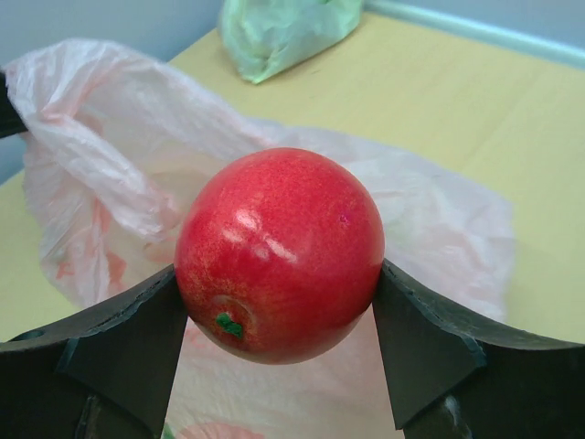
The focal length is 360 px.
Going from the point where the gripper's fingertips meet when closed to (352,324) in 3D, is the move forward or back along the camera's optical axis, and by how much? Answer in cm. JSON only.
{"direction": "back", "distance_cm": 2.6}

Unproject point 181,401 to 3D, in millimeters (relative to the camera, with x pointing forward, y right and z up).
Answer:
(309, -97, -154)

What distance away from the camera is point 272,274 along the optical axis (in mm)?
105

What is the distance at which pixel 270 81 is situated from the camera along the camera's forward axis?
51.9 centimetres

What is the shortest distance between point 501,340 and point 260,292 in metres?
0.062

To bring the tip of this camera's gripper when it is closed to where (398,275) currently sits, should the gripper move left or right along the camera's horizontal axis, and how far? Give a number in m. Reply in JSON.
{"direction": "right", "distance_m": 0.040}

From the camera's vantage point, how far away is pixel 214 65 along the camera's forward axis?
574 mm

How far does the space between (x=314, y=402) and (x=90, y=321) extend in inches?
9.53

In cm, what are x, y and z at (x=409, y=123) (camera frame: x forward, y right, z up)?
(42.0, 13.5, 11.4)

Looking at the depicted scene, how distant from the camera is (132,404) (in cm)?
9.3

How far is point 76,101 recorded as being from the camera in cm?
17.7

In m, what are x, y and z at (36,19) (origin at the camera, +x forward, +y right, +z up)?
(0.502, -0.362, 0.284)

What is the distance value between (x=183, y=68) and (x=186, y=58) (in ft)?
0.086

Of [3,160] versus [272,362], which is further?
[3,160]

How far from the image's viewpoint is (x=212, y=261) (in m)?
0.108

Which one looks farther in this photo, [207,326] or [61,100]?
[61,100]

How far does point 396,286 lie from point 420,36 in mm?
505

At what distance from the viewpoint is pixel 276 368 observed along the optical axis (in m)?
0.307

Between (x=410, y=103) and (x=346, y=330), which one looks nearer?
(x=346, y=330)

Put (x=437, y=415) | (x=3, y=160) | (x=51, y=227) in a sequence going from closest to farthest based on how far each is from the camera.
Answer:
(x=437, y=415) → (x=51, y=227) → (x=3, y=160)

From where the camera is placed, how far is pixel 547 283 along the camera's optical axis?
29.5cm

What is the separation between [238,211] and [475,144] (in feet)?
1.170

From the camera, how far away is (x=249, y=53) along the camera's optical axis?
1.658 ft

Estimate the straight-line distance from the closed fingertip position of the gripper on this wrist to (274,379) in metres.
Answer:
0.190

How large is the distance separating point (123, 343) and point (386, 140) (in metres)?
0.379

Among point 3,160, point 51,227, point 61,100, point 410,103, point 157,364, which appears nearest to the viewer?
point 157,364

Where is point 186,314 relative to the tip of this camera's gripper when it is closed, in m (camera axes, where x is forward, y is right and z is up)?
(-0.013, -0.036, -0.016)
